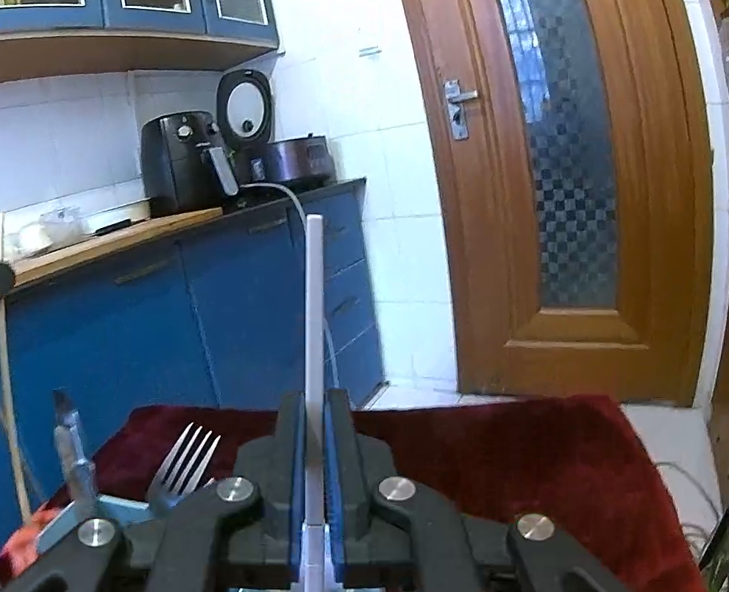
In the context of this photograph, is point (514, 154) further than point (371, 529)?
Yes

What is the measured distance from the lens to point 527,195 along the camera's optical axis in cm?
124.9

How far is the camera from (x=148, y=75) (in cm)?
126.7

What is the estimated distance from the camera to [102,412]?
0.712 metres

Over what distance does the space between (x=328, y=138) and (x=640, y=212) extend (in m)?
1.045

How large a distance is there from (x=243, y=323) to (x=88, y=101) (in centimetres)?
85.5

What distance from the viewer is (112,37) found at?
87.7 cm

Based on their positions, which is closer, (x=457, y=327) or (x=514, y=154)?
(x=514, y=154)

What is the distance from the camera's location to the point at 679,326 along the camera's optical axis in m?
1.136

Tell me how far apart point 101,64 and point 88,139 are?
0.779 ft

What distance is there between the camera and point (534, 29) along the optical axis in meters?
1.059

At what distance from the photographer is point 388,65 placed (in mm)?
1308

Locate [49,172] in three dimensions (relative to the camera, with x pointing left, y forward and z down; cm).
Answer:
(87.7, 101.0, -35.1)

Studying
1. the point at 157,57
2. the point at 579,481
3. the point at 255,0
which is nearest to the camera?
the point at 579,481

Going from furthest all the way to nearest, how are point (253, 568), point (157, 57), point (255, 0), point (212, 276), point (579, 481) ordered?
point (255, 0), point (157, 57), point (212, 276), point (579, 481), point (253, 568)

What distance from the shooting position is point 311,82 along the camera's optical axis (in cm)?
144.3

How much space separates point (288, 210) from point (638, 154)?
1007 millimetres

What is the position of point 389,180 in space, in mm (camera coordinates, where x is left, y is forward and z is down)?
(-87, 1456, -379)

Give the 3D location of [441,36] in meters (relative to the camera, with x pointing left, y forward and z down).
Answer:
(-0.250, 1.180, -0.770)

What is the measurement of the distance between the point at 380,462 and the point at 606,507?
0.296 m

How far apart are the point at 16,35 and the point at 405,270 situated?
1.354 m

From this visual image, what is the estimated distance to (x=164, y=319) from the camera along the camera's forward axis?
33.14 inches

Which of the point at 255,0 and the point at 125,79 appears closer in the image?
the point at 125,79
